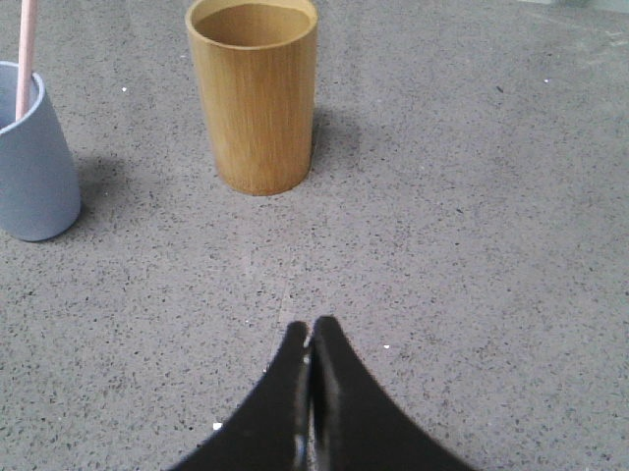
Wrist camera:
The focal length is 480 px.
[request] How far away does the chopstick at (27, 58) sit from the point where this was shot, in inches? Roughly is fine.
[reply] 11 in, roughly.
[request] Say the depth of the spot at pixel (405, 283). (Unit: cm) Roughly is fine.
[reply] Close to 34 cm.
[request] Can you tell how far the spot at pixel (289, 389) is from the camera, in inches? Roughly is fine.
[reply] Depth: 3 in.
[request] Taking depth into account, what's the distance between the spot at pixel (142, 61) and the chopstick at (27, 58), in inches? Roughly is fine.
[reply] They're about 8 in apart.
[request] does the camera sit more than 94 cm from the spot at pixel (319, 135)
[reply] nope
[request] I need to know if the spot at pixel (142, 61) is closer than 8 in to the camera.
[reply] nope
